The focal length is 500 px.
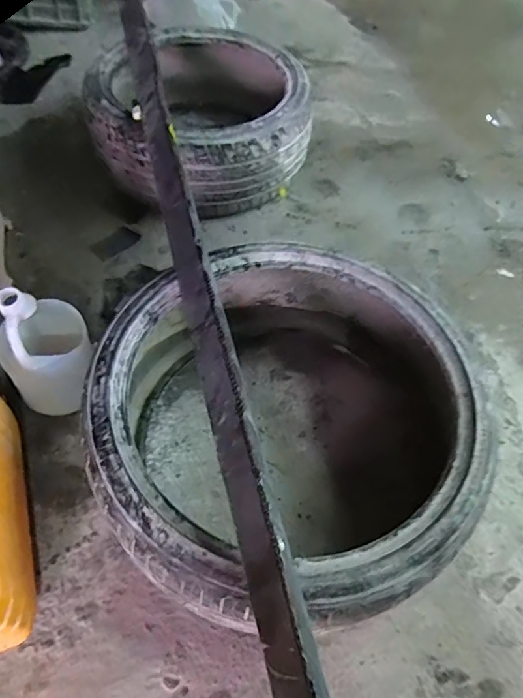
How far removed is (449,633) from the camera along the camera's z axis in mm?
793

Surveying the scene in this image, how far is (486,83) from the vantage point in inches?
70.46

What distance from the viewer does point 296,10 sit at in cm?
189.2

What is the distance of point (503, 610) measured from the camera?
817mm

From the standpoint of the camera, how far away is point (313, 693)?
0.469m

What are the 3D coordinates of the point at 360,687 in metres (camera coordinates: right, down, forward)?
(0.149, 0.506, 0.742)

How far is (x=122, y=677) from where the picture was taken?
0.729m

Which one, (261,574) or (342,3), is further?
(342,3)

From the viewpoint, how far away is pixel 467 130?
5.197 feet

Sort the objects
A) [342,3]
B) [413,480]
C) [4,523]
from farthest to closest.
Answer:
[342,3] → [413,480] → [4,523]

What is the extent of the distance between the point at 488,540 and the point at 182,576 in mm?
566

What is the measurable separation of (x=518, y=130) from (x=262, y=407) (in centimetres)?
127.2

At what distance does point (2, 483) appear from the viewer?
713 mm

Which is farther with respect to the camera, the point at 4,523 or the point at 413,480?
the point at 413,480

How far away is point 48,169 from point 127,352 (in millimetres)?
810

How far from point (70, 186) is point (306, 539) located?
1.039 metres

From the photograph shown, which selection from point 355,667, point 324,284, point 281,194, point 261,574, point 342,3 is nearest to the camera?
point 261,574

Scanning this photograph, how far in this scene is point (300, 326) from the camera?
1094 mm

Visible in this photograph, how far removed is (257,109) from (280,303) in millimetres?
793

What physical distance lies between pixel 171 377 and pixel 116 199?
534 millimetres

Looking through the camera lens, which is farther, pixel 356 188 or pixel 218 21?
pixel 218 21

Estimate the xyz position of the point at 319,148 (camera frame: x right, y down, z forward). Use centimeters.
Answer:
(17.6, -60.6, 150.0)

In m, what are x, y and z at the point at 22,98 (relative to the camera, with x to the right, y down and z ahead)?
(-0.743, -0.780, 1.543)
